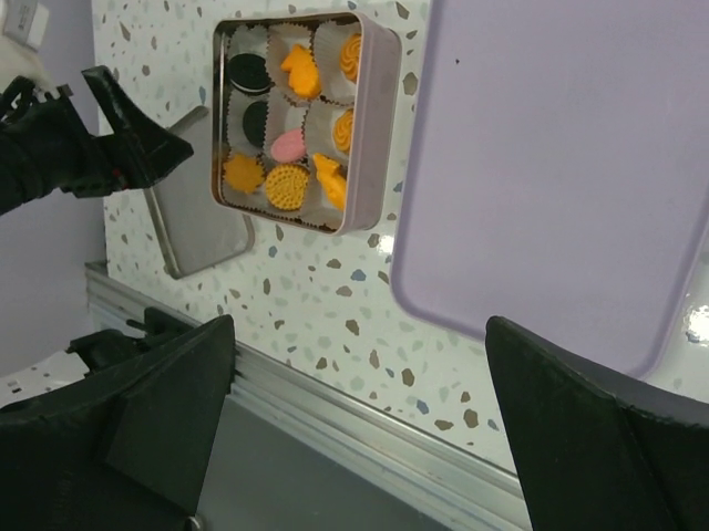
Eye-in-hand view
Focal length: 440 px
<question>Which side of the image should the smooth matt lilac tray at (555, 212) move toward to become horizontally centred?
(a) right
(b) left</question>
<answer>b</answer>
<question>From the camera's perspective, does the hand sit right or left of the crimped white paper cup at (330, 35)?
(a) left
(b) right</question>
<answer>b</answer>
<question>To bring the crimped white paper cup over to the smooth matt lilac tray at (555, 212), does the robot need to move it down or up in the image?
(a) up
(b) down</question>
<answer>b</answer>
